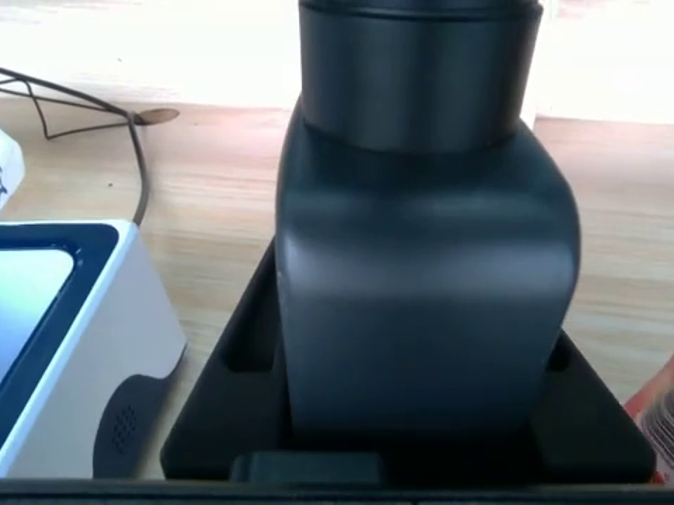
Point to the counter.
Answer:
(223, 183)

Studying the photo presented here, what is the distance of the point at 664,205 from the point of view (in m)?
0.28

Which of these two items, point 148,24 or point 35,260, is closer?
point 35,260

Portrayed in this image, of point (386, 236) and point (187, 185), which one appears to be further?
point (187, 185)

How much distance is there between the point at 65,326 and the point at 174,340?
6.1 centimetres

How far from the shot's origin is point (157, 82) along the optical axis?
1.723ft

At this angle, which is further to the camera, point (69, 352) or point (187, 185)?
point (187, 185)

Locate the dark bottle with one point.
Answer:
(420, 267)

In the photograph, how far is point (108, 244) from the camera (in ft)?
0.51

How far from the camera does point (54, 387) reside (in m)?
0.12

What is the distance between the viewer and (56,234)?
0.16 metres

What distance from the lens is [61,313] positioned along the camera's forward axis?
5.42 inches

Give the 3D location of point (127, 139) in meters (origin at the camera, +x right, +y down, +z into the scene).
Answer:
(-0.189, -0.102, 0.419)

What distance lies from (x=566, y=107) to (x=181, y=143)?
1.113ft

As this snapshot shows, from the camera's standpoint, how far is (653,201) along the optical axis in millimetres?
286

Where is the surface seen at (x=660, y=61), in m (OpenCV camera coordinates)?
(0.260, -0.154, 0.359)

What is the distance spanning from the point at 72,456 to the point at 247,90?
1.452ft

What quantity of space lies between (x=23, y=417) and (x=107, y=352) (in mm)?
33

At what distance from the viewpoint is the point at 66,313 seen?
138 mm
